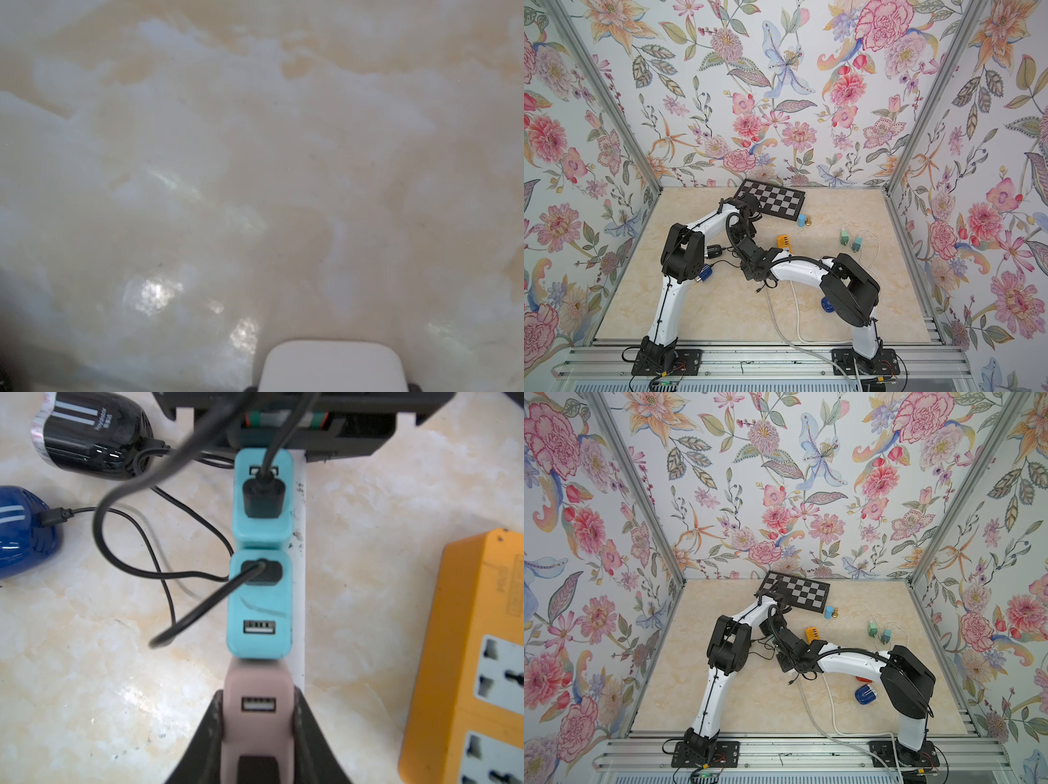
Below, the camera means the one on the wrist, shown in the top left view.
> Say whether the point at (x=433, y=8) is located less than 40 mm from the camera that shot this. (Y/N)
N
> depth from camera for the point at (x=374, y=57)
71 mm
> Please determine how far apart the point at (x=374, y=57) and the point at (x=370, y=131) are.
15 mm
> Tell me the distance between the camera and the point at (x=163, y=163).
88 mm
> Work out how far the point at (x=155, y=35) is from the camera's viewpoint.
82 mm
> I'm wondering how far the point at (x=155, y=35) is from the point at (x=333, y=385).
86 mm
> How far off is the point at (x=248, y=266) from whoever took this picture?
88 mm
